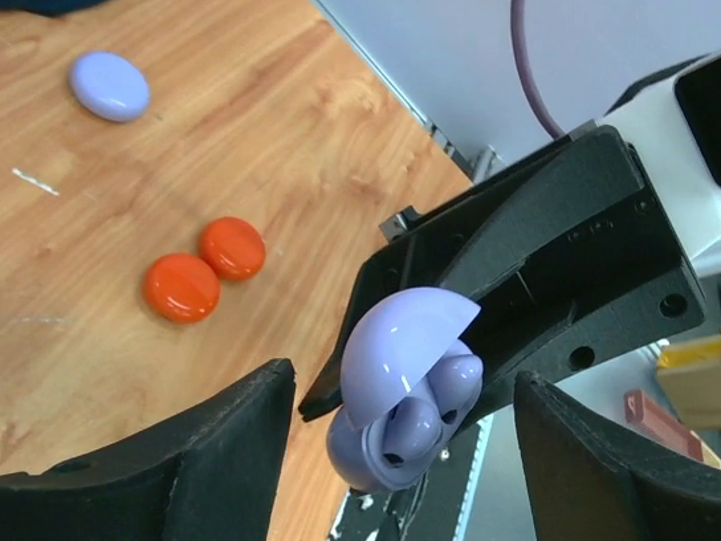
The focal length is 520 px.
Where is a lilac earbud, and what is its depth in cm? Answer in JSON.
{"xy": [410, 375], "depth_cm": 11.2}
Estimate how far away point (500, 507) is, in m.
0.505
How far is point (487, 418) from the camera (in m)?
0.532
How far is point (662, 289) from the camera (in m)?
0.159
